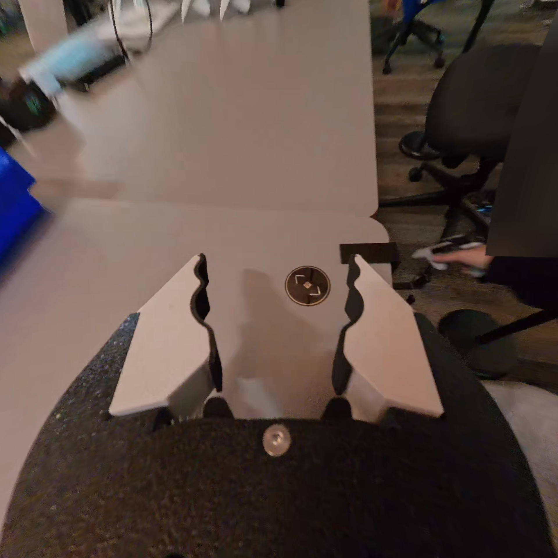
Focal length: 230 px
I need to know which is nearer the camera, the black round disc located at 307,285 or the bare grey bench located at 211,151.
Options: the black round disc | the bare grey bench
the black round disc
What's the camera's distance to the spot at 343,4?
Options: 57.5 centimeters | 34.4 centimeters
57.5 centimeters
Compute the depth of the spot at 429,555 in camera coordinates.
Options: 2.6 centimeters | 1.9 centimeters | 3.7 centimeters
3.7 centimeters
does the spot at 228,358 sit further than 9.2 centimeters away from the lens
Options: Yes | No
Yes
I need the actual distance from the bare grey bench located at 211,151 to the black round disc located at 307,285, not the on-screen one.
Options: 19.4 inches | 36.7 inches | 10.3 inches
10.3 inches
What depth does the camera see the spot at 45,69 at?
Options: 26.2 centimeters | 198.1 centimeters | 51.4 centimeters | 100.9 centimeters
51.4 centimeters
